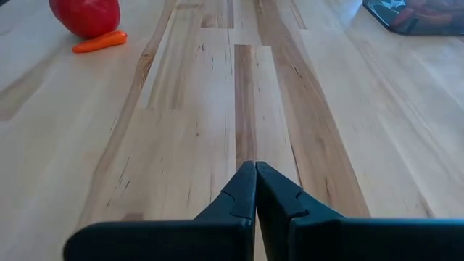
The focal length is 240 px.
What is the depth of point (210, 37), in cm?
29.0
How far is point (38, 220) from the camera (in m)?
0.139
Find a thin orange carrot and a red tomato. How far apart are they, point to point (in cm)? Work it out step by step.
Thin orange carrot: at (114, 38), depth ≈ 26.1 cm
Red tomato: at (89, 17), depth ≈ 24.0 cm
Gap in the image plane ≈ 2.0 cm
Depth gap = 26.1 - 24.0 = 2.1 cm
Total distance = √(gap in the image plane² + depth gap²) = √(2.0² + 2.1²) = 2.9 cm
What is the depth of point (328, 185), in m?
0.166
